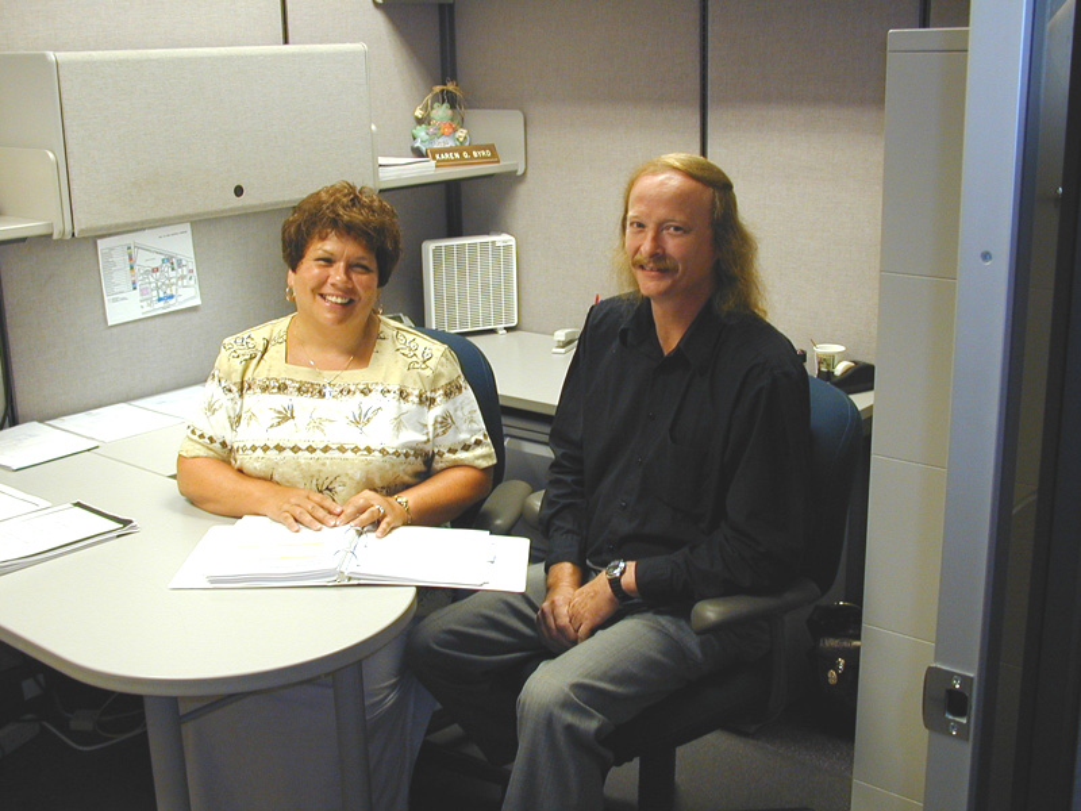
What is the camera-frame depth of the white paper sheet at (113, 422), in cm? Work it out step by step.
Opposite edges: (46, 422), (180, 420)
Physical size parallel to the image plane ≈ 27.0 cm
Apparent size = √((180 − 46)² + (422 − 420)²) = 134 px
Focal length ≈ 1120 px
Depth = focal length × physical size ÷ apparent size = 1120 × 27.0 ÷ 134 = 225.7 cm
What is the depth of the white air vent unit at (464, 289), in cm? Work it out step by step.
Opposite edges: (469, 236), (469, 333)
Physical size parallel to the image plane ≈ 25.6 cm
Apparent size = 333 − 236 = 97 px
Depth = focal length × physical size ÷ apparent size = 1120 × 25.6 ÷ 97 = 295.6 cm
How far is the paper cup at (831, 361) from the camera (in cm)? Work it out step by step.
Opposite edges: (829, 343), (829, 380)
Physical size parallel to the image plane ≈ 7.9 cm
Apparent size = 380 − 343 = 37 px
Depth = focal length × physical size ÷ apparent size = 1120 × 7.9 ÷ 37 = 239.1 cm
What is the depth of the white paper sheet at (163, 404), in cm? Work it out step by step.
Opposite edges: (130, 404), (204, 385)
Physical size parallel to the image plane ≈ 16.2 cm
Apparent size = √((204 − 130)² + (404 − 385)²) = 76 px
Depth = focal length × physical size ÷ apparent size = 1120 × 16.2 ÷ 76 = 238.7 cm
